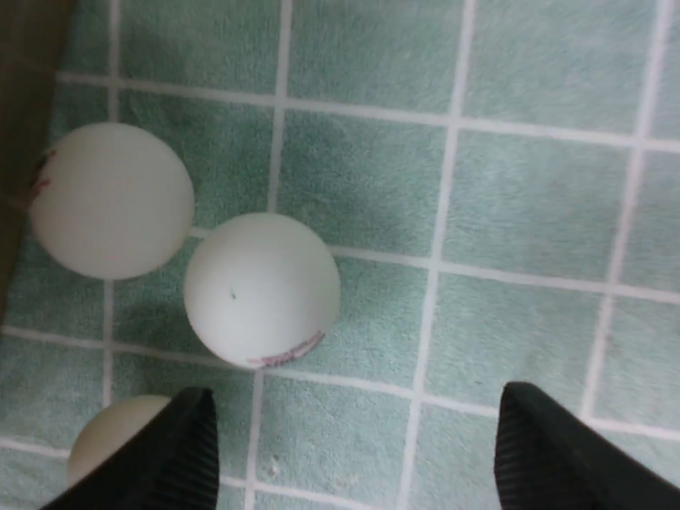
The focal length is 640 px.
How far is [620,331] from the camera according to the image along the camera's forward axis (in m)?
0.181

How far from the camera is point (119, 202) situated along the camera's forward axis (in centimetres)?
15.2

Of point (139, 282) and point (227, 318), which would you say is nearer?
point (227, 318)

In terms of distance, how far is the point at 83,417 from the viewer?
20.7 cm

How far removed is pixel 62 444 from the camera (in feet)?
0.688

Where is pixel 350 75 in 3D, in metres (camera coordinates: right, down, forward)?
(0.003, -0.049, 0.177)

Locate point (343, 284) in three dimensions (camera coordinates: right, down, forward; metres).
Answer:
(0.001, 0.009, 0.188)

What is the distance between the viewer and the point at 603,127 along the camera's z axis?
172 mm

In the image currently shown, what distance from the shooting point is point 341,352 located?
192 mm

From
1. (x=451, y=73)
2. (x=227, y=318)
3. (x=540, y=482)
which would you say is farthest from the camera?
(x=451, y=73)

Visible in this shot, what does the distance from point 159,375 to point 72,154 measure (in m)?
0.076

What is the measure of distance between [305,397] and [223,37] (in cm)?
10.7

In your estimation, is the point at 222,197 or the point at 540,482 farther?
the point at 222,197

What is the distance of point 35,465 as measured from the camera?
0.213 metres

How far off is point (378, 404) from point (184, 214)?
3.26 inches

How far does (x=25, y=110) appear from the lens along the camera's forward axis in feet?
0.563

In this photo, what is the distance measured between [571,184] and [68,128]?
0.144 meters

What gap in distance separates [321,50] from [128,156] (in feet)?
0.196

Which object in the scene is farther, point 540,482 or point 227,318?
point 227,318

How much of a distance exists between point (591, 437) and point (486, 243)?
0.305ft

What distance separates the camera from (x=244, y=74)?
180 millimetres

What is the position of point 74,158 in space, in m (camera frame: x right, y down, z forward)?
(-0.065, -0.024, 0.158)

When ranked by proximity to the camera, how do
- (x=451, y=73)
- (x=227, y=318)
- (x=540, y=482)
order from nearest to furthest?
(x=540, y=482), (x=227, y=318), (x=451, y=73)
